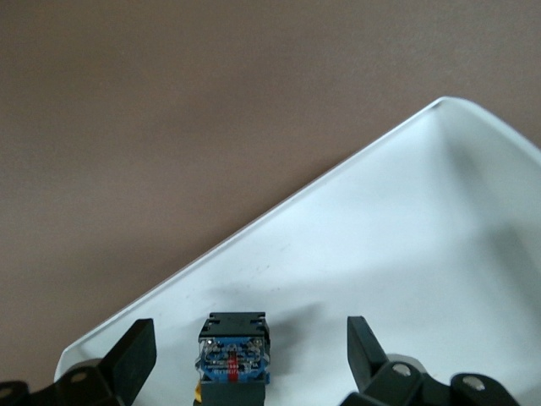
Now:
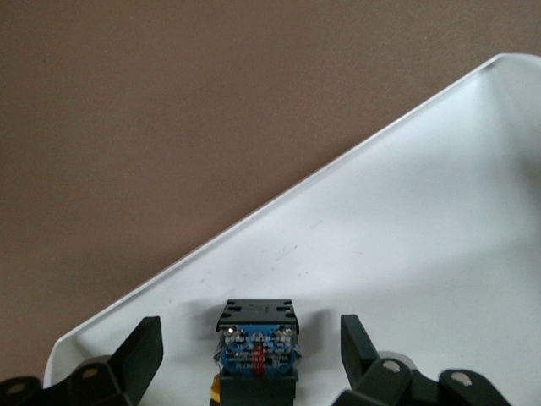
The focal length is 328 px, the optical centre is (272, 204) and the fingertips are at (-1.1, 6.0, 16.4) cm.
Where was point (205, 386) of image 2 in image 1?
[192, 388]
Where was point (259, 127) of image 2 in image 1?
[242, 150]
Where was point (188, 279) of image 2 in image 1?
[176, 295]
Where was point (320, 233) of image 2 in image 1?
[289, 255]
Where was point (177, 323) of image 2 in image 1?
[166, 334]
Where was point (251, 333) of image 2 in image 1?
[226, 344]
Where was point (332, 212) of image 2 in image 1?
[299, 236]
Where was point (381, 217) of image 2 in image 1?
[342, 240]
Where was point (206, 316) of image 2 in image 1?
[191, 328]
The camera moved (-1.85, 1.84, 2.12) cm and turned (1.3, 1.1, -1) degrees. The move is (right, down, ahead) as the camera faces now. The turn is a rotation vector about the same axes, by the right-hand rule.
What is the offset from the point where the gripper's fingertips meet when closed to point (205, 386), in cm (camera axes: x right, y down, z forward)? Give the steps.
Same point in image 1: (192, 388)
Lens distortion: small
Corrected for the turn = (192, 388) rotated by (-1.3, -1.1, 1) degrees = (181, 397)
Disparity in x = 181 - 205 = -24 px
Pixels from centre = 181 - 272 = -91 px
Depth = (focal length · move right - pixels from centre · move ahead) / disparity = (328 · (-1.85) - (-91) · 2.12) / (-24) = (-606.8 - (-192.92)) / (-24) = -413.88 / (-24) = 17.2 cm
Right of the camera ≈ -3.5 cm
Down from the camera ≈ 9.7 cm
From the fingertips = (right, down, depth) - fingertips = (-3.5, 9.7, 17.2) - (-1.1, 6.0, 16.4) = (-2.4, 3.7, 0.8) cm
Would closing now pinch that exact spot? no
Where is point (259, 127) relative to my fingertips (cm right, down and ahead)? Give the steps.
Same point in image 1: (242, 150)
Lens distortion: small
Corrected for the turn = (242, 150) rotated by (-1.3, -1.1, 1) degrees = (237, 157)
Disparity in y = 157 - 127 = 30 px
Pixels from centre = 157 - 204 = -47 px
Depth = (focal length · move down - pixels from centre · move ahead) / disparity = (328 · 1.84 - (-47) · 2.12) / 30 = (603.52 - (-99.64)) / 30 = 703.16 / 30 = 23.4 cm
Right of the camera = (x - centre x) · depth / focal length = (259 - 272) · 23.4 / 328 = -0.9 cm
Down from the camera = (y - centre y) · depth / focal length = (127 - 204) · 23.4 / 328 = -5.5 cm
From the fingertips = (right, down, depth) - fingertips = (-0.9, -5.5, 23.4) - (-1.1, 6.0, 16.4) = (0.2, -11.5, 7.0) cm
Would closing now pinch that exact spot? no
